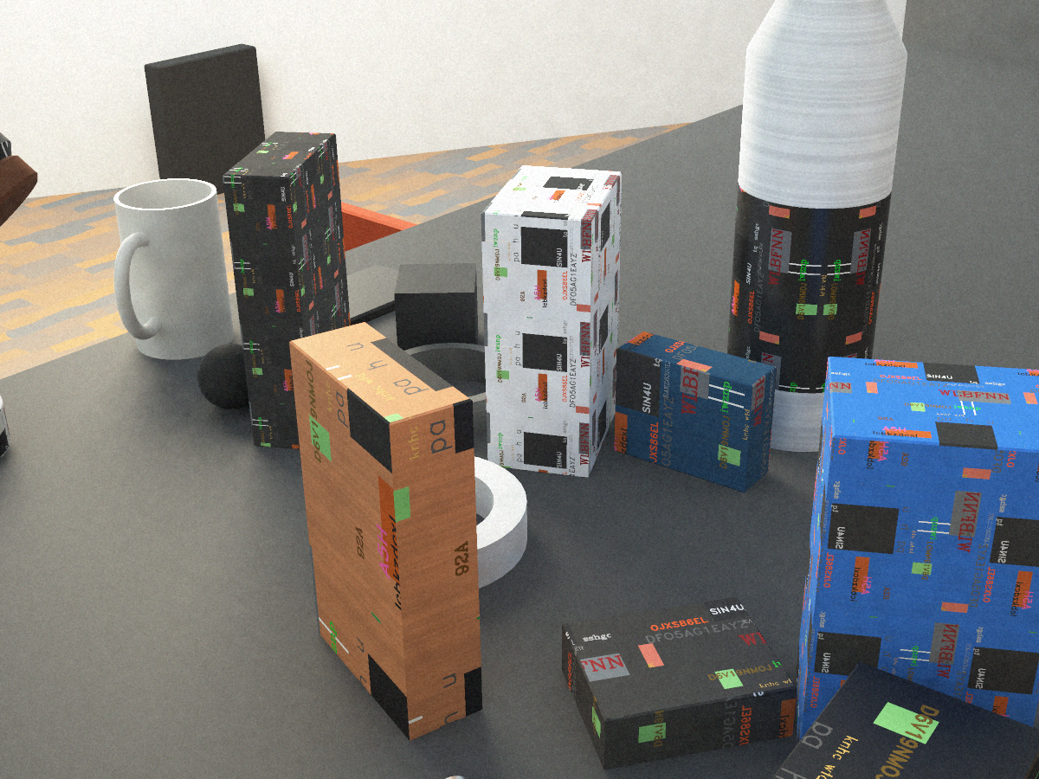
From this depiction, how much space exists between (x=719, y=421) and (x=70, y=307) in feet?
8.567

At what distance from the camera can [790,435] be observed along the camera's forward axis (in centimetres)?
80.2

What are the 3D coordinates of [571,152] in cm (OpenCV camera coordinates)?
(16.1, -74.2, 414.6)

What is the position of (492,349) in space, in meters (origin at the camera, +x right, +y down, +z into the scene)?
(-0.016, -0.023, 0.758)

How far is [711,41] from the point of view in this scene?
434.4 centimetres

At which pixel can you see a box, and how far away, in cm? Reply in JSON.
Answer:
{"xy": [694, 409], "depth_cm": 76.1}

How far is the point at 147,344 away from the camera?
936 millimetres

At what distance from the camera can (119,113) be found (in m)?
3.800

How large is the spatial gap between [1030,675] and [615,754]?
0.170 meters

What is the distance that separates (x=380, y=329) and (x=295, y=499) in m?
0.241

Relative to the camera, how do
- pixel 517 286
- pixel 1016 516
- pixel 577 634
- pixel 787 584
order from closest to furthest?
pixel 1016 516 → pixel 577 634 → pixel 787 584 → pixel 517 286

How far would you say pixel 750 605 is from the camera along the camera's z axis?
26.23 inches

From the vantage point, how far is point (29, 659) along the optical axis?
2.084 feet

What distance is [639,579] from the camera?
0.688 m

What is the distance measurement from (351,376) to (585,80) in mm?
3843

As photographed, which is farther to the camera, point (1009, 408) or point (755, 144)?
point (755, 144)

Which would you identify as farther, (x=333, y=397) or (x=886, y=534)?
(x=333, y=397)

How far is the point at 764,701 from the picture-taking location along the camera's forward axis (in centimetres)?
56.6
